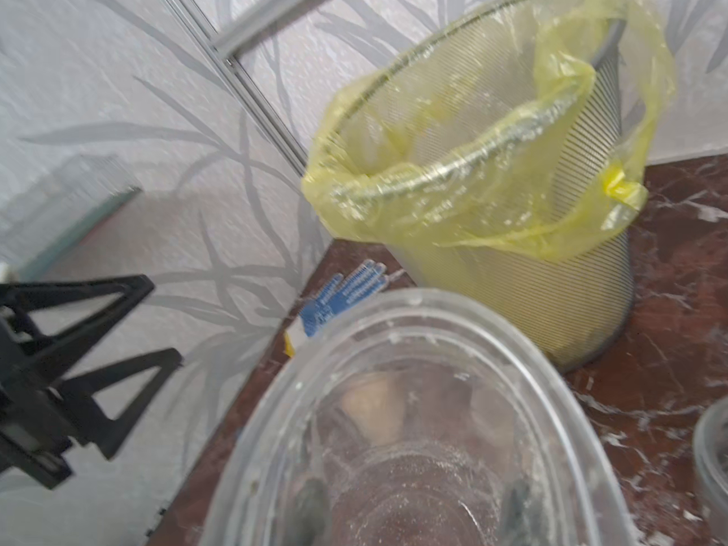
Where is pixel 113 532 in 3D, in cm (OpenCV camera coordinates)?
(-39.5, 38.9, 65.7)

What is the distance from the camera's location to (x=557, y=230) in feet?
0.821

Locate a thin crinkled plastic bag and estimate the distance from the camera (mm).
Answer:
(466, 185), 222 mm

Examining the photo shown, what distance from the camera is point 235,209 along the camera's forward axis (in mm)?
807

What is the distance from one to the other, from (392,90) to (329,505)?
1.374ft

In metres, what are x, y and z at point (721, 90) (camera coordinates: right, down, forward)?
(0.441, -0.210, 0.421)

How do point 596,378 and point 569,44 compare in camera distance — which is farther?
point 596,378

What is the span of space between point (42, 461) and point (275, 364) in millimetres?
464

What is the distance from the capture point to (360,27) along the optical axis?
0.606 m

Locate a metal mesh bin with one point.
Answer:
(572, 297)

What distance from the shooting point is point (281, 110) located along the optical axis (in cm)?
82.1

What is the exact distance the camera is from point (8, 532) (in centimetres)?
57.9

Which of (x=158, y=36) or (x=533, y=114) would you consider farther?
(x=158, y=36)

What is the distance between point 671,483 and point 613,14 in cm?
33.1

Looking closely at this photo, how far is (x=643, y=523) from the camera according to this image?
0.277m

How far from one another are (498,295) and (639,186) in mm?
128

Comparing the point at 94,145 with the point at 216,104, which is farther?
the point at 216,104

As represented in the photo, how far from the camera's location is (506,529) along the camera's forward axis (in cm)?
7.0

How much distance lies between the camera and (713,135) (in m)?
0.451

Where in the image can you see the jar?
[412, 442]
